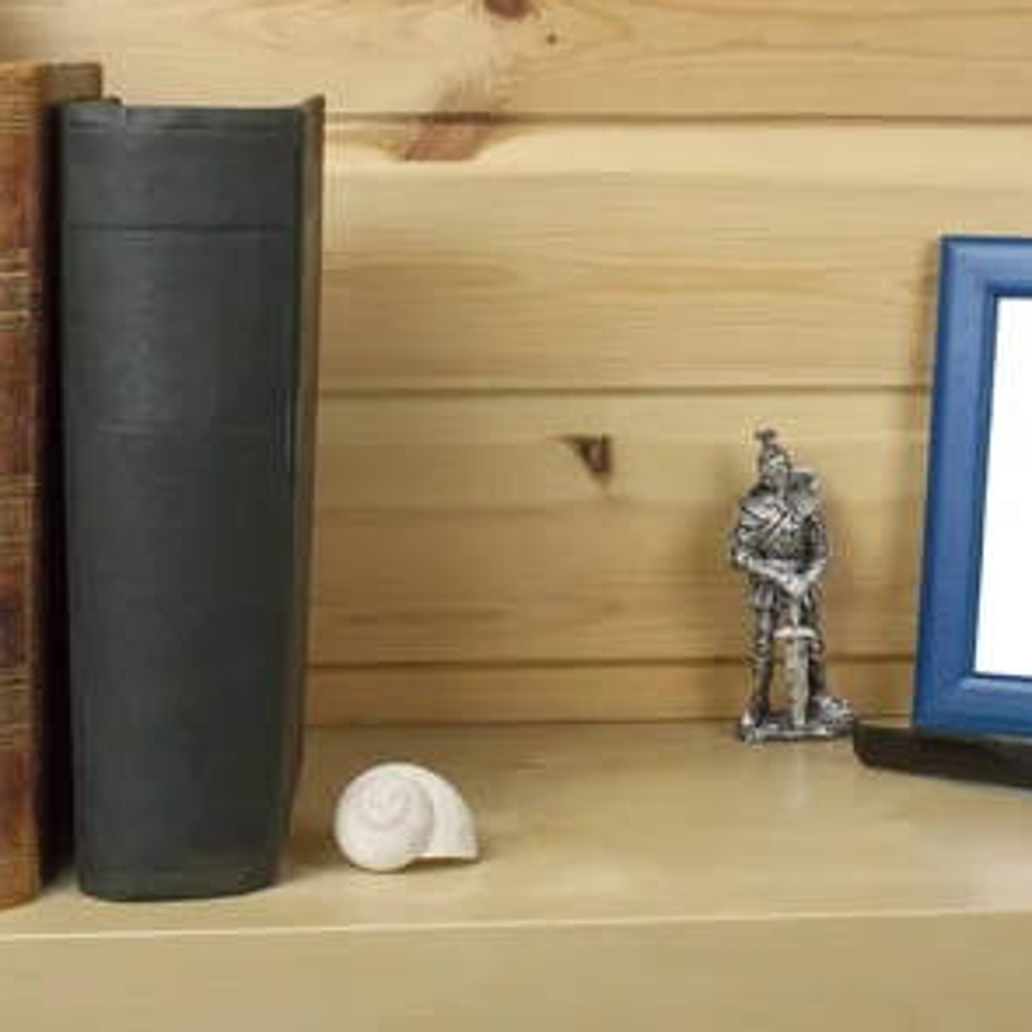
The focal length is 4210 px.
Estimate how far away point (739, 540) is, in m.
1.19
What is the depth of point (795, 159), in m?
1.22
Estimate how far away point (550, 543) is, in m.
1.22
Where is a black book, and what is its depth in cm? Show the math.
Pixel: (190, 484)
Opposite edges: (183, 897), (190, 113)
Apparent size = √((190 − 183)² + (897 − 113)²) = 784 px
Real size ≈ 19.3 cm
Depth = focal length × real size / apparent size = 4210 × 19.3 / 784 = 103.6 cm
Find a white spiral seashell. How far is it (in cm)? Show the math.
Pixel: (404, 820)
Opposite edges: (334, 813), (477, 827)
Apparent size = √((477 − 334)² + (827 − 813)²) = 144 px
Real size ≈ 3.7 cm
Depth = focal length × real size / apparent size = 4210 × 3.7 / 144 = 108.2 cm
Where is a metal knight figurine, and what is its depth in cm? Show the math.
Pixel: (785, 599)
Opposite edges: (771, 432), (799, 739)
Apparent size = √((799 − 771)² + (739 − 432)²) = 308 px
Real size ≈ 8.7 cm
Depth = focal length × real size / apparent size = 4210 × 8.7 / 308 = 118.9 cm
